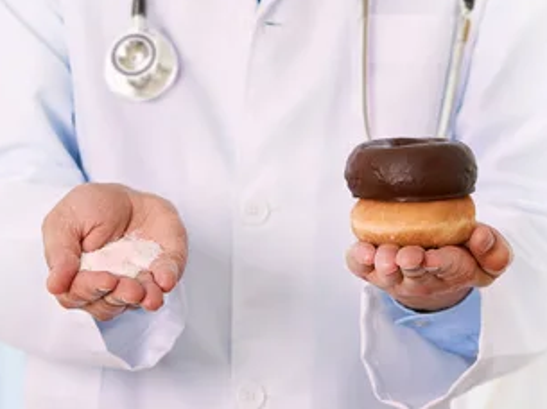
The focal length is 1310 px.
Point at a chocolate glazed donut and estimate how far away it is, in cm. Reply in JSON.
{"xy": [413, 192], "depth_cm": 82.3}
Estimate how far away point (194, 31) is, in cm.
95.3
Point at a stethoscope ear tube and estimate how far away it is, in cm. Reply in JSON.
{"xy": [465, 9], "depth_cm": 97.8}
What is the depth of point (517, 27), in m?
0.990
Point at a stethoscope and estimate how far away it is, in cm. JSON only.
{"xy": [160, 61], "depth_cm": 93.3}
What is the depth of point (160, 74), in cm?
93.4
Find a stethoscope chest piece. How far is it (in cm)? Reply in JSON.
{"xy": [142, 65], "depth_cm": 92.6}
